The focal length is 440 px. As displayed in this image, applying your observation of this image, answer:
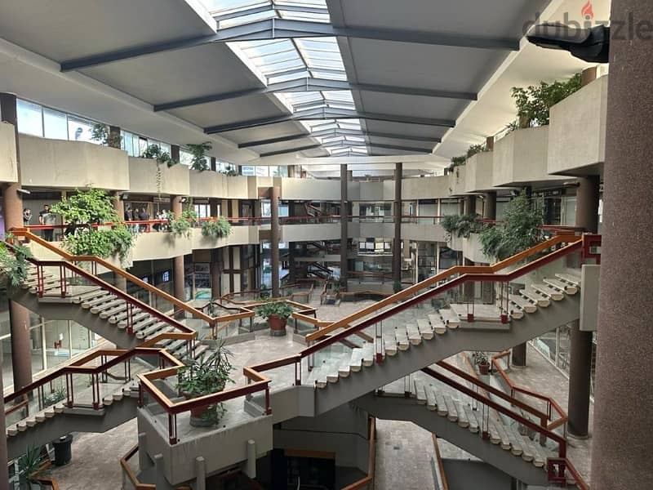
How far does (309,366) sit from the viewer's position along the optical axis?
333 inches

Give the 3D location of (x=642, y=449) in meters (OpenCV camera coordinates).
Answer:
(2.34, 1.51, 3.28)

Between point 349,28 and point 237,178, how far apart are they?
14969mm

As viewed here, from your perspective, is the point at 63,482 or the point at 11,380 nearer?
the point at 63,482

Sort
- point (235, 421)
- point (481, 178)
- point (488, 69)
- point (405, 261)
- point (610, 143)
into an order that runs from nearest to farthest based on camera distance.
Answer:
1. point (610, 143)
2. point (235, 421)
3. point (488, 69)
4. point (481, 178)
5. point (405, 261)

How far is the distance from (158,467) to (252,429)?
151 centimetres

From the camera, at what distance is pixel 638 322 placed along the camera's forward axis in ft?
10.7

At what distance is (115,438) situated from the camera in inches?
421

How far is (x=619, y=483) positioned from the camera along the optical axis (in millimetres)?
3418

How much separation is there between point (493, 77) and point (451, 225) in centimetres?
666

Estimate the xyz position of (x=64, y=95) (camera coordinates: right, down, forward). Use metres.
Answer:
(-7.52, -4.27, 12.68)

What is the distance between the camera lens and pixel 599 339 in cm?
373

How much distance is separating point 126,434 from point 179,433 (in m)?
5.03

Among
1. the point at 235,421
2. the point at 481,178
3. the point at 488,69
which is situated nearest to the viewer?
the point at 235,421

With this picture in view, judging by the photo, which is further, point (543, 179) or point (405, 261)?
point (405, 261)

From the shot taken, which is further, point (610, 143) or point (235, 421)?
point (235, 421)

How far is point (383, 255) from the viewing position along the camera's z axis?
32.0 metres

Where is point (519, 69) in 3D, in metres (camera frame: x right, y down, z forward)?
(4.71, -4.27, 10.80)

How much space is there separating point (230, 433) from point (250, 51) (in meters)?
10.9

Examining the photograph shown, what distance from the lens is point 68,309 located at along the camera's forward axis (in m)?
9.98

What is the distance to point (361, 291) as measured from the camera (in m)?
24.2

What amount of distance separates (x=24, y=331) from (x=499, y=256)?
12249mm

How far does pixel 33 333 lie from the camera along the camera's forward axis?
14.1 m
